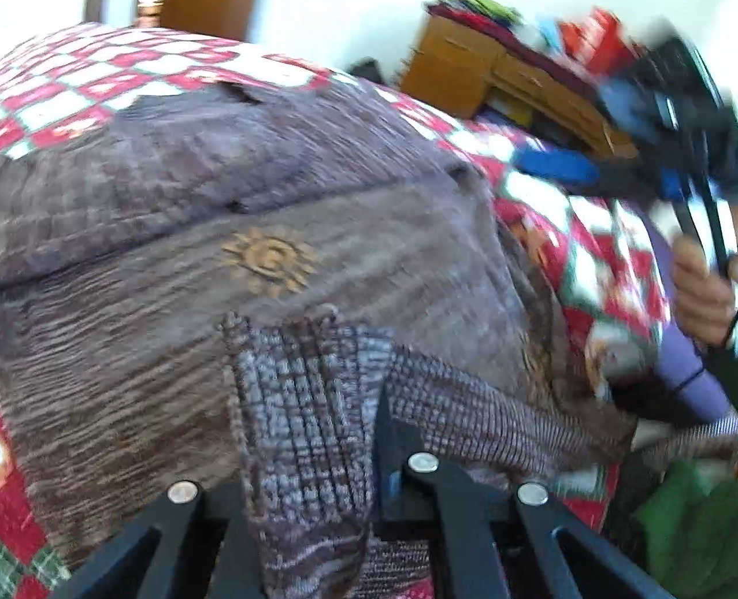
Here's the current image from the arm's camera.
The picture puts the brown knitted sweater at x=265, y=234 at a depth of 207mm.
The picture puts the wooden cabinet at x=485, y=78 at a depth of 1065mm.
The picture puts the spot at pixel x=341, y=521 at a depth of 67mm.
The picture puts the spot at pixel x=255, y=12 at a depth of 1579mm.
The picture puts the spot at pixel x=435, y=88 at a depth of 1162mm.
